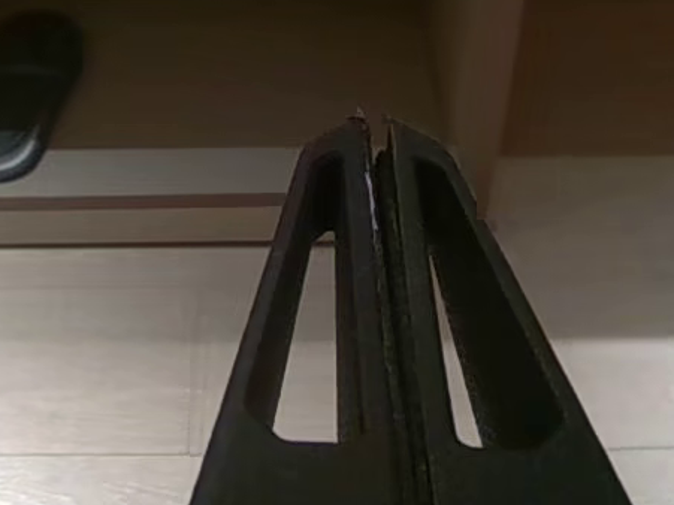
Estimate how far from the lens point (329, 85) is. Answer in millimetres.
1100 mm
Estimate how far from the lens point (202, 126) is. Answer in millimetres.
1047 mm
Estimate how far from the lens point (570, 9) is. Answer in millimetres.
1337 mm
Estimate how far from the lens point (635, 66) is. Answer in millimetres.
1249 mm
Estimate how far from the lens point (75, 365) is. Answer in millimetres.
916 mm
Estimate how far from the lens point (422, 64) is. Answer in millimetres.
1127 mm
